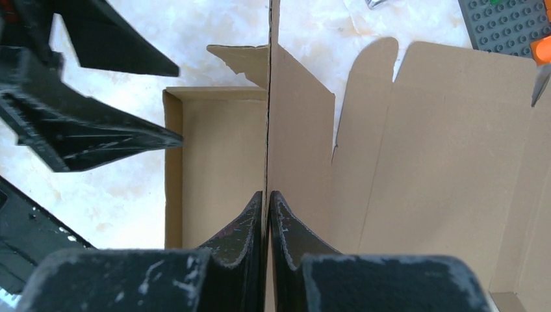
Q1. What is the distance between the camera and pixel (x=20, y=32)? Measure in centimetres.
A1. 14.9 cm

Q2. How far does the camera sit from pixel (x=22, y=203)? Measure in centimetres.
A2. 37.5 cm

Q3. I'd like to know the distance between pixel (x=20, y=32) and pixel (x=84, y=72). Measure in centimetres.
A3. 25.0 cm

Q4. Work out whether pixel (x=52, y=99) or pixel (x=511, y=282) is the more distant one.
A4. pixel (x=511, y=282)

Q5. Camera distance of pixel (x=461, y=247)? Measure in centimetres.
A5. 38.1 cm

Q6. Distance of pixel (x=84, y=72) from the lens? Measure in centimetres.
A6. 36.6 cm

